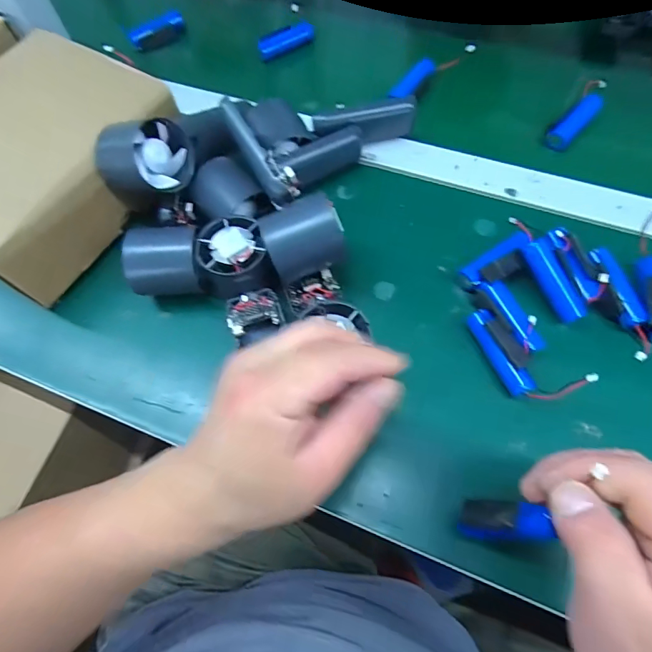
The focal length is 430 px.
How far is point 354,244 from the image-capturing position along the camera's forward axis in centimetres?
37.6

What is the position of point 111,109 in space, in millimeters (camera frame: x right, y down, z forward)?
(-190, -192, 383)

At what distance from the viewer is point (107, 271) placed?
1.227 feet

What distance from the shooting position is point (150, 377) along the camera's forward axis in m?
0.346

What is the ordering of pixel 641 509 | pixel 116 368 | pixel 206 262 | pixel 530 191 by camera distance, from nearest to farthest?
pixel 641 509 → pixel 206 262 → pixel 116 368 → pixel 530 191

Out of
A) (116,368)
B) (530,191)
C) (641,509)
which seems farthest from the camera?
(530,191)

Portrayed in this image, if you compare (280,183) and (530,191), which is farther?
(530,191)

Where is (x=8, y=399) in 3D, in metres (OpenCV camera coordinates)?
(-0.323, 0.075, 0.441)

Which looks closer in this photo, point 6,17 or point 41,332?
point 41,332

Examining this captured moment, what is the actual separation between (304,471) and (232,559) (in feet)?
0.800

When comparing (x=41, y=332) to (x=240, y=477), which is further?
(x=41, y=332)

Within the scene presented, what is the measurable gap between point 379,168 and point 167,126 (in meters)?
0.192

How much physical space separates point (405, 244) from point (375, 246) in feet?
0.086

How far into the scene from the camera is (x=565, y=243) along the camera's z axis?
337mm

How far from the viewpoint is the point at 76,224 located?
1.141ft

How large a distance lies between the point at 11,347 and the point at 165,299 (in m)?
0.136

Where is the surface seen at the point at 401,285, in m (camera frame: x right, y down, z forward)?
(0.063, -0.034, 0.359)

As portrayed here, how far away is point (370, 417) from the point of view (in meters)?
0.208

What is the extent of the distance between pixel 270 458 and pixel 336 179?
0.984ft

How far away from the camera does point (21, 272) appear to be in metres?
0.328

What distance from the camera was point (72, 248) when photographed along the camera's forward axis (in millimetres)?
354

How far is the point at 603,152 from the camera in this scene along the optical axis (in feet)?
1.824
